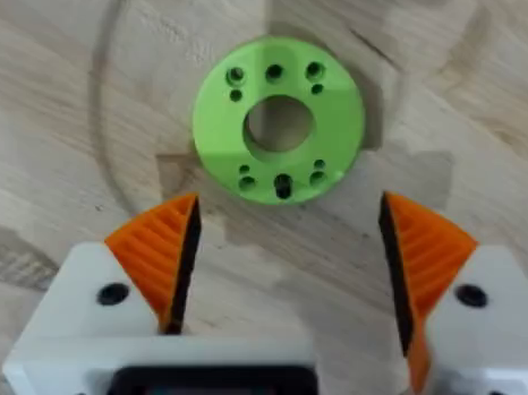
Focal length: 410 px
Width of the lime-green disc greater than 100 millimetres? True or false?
False.
